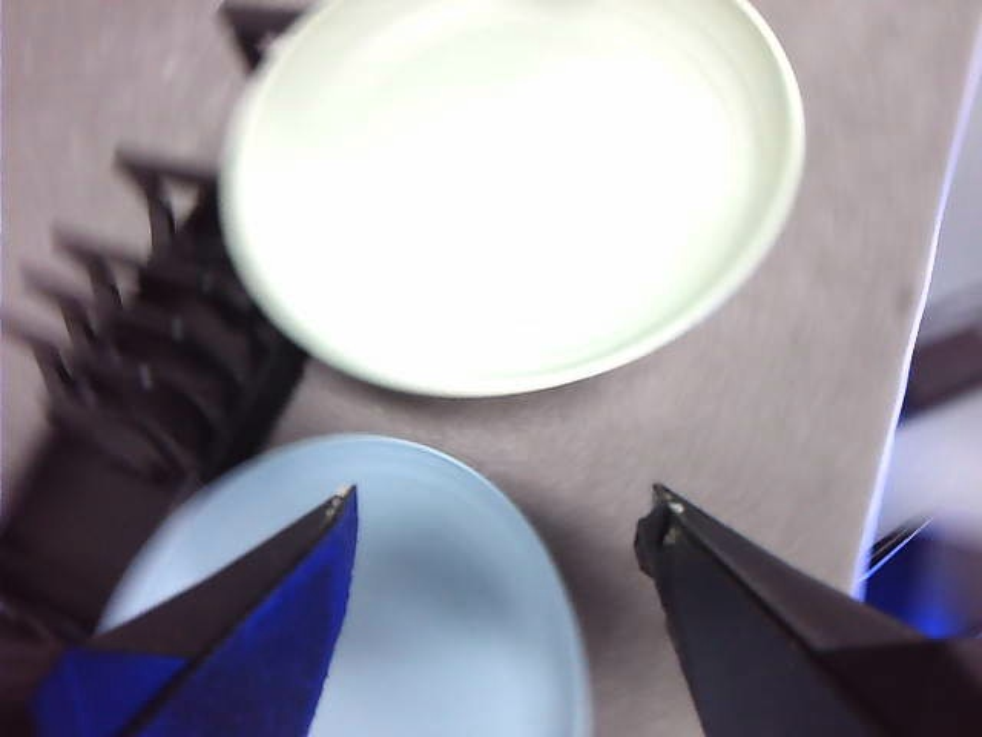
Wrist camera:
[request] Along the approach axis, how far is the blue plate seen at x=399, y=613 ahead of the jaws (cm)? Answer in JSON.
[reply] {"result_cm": 13.4}
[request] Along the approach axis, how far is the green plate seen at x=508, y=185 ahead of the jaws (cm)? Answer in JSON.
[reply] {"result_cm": 21.4}
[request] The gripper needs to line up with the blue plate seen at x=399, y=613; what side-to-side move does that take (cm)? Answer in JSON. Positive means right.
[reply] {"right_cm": -4.4}
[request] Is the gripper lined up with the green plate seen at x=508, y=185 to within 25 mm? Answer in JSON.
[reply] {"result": false}
